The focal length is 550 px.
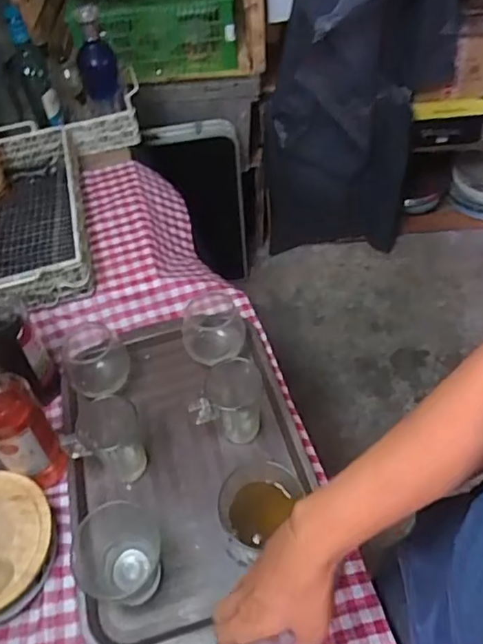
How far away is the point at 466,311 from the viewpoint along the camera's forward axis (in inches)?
65.21

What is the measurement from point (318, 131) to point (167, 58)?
0.458 metres

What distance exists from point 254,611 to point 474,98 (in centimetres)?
147.1

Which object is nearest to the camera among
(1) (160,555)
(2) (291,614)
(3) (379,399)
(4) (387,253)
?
(2) (291,614)

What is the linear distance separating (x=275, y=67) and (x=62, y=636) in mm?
1389

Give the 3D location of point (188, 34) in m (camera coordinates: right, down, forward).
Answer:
(-0.130, -0.704, 1.268)

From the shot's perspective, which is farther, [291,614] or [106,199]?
[106,199]

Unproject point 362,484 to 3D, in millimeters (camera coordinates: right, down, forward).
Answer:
(97, 129, 461)

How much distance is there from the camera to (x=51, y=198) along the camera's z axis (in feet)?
3.267

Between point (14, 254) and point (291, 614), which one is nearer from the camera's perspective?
point (291, 614)

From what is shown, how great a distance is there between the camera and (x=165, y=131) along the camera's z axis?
1.362 meters

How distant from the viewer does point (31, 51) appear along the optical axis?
945 millimetres

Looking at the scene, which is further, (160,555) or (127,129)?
(127,129)

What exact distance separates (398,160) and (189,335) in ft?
3.602

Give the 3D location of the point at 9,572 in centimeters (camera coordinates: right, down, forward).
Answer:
(-25.7, 27.5, 62.1)

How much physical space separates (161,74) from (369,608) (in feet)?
4.019

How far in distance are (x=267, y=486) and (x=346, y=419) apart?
89.8 centimetres

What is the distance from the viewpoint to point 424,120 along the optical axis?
5.012 ft

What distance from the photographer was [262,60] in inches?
51.59

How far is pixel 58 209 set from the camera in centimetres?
97.9

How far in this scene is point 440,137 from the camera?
62.03 inches

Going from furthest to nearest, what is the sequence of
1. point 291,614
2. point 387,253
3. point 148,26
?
point 387,253 → point 148,26 → point 291,614

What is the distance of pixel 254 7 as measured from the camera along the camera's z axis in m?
1.212
